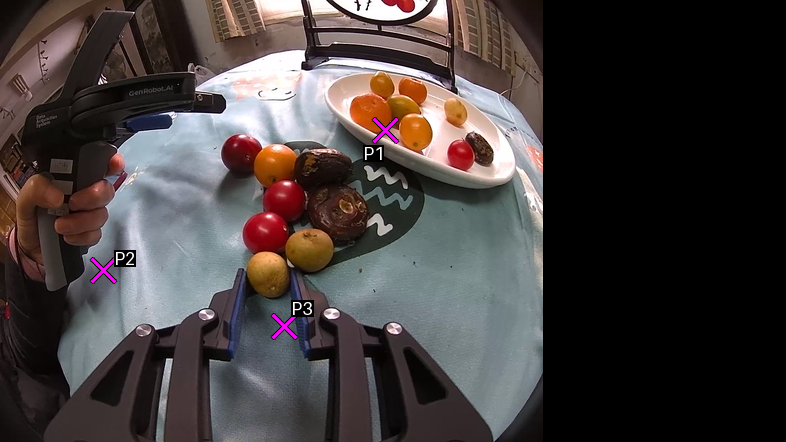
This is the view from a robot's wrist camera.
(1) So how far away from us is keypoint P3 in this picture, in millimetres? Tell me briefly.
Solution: 111 millimetres or so.
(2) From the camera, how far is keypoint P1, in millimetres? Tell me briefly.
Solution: That's 185 millimetres.
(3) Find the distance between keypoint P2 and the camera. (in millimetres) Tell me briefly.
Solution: Roughly 163 millimetres from the viewpoint.
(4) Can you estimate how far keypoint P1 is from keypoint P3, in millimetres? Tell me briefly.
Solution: Roughly 212 millimetres.
